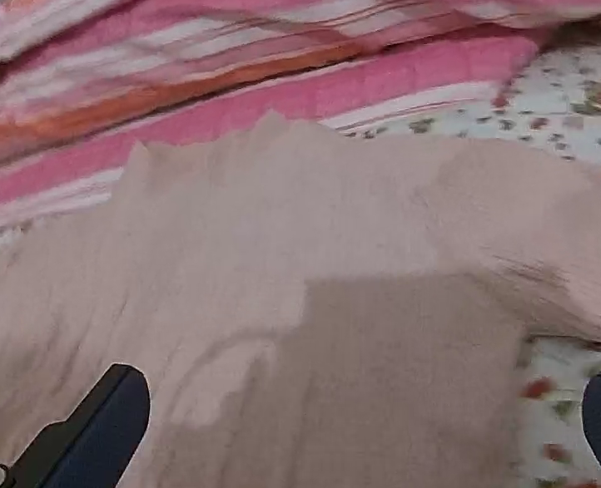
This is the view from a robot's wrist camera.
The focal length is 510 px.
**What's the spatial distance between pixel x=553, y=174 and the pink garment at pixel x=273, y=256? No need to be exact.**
15 cm

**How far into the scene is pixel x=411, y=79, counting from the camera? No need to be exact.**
36 cm

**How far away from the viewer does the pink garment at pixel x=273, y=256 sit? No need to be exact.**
25 cm

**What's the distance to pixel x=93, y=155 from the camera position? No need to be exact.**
47 cm

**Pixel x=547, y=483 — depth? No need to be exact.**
12 cm

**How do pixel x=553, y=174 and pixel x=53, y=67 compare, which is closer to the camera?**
pixel x=553, y=174

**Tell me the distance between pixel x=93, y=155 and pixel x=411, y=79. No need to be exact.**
31 cm

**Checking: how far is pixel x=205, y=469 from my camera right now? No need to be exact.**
17 cm

